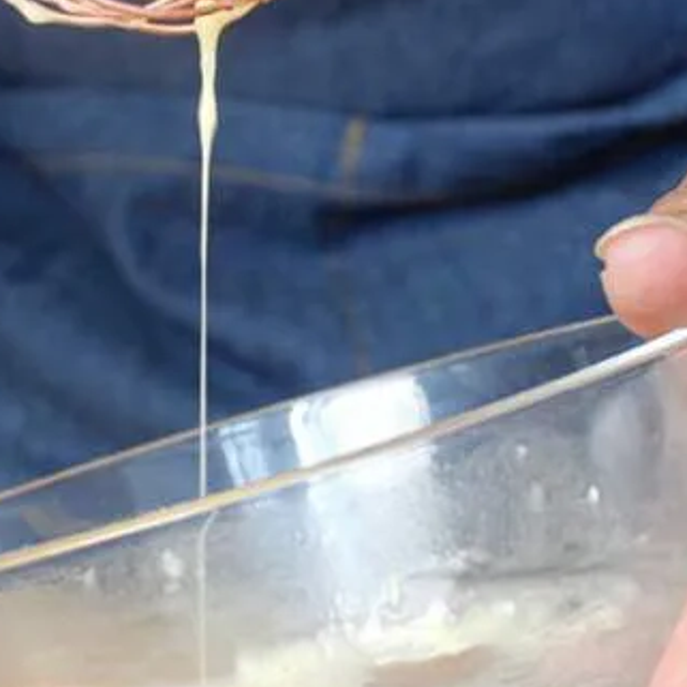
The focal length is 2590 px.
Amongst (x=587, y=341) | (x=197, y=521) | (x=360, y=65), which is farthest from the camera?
(x=360, y=65)

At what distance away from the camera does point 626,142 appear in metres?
0.92

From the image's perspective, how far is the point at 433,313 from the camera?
91cm

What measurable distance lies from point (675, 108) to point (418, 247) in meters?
0.10

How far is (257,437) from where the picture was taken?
0.68m

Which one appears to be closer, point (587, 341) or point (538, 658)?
point (538, 658)

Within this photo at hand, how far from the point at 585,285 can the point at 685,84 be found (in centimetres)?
8

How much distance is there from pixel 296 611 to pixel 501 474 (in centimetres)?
5

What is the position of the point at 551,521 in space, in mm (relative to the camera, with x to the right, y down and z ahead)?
(41, 35, 518)

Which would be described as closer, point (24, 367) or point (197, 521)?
point (197, 521)

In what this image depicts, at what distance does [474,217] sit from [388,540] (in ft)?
1.39

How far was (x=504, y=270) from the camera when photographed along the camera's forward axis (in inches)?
35.7

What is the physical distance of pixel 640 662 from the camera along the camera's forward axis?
53 cm

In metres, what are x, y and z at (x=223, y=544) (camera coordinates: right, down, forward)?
(-0.02, 0.04, 0.49)

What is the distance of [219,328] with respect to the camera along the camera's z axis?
917mm

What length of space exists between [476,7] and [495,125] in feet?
0.14

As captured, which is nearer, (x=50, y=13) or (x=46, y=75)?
(x=50, y=13)

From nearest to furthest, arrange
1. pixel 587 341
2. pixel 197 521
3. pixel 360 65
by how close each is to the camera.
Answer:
pixel 197 521 → pixel 587 341 → pixel 360 65

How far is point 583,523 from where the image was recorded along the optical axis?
522 mm

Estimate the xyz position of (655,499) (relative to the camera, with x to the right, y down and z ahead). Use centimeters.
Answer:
(6, 3, 54)

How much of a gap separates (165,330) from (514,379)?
0.94 ft

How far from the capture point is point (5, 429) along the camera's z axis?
0.94 metres

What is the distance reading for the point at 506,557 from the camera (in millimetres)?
514
